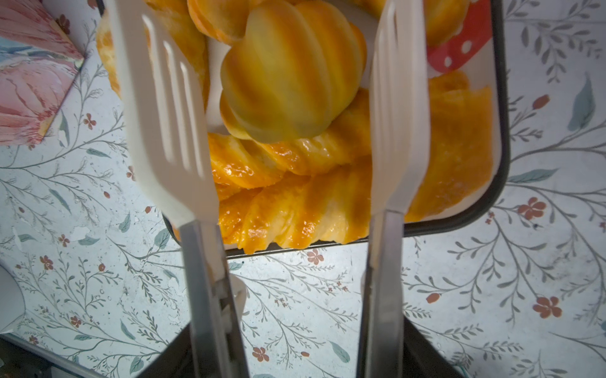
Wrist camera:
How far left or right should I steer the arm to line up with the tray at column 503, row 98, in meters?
Close to 0.126 m to the right.

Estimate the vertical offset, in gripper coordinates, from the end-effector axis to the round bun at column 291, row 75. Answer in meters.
It's 0.086 m up in the gripper's frame.

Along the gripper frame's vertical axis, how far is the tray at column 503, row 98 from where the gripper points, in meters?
The gripper should go 0.073 m up.

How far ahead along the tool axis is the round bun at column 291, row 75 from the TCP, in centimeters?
Around 4.3 cm forward.

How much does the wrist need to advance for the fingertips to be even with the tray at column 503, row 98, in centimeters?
The tray at column 503, row 98: 7.4 cm.

